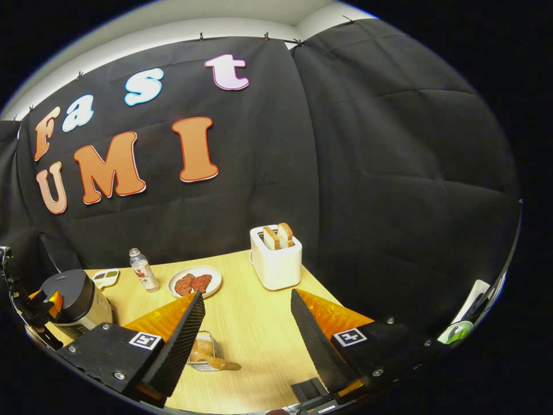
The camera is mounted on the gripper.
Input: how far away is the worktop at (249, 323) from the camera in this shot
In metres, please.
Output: 0.380 m
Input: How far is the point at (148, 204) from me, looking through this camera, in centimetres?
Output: 64.2 cm
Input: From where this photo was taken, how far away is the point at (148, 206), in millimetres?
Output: 644 mm
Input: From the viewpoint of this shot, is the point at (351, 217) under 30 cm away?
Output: No
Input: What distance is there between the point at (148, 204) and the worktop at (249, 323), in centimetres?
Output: 64.9 cm
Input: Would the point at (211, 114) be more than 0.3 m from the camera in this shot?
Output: Yes
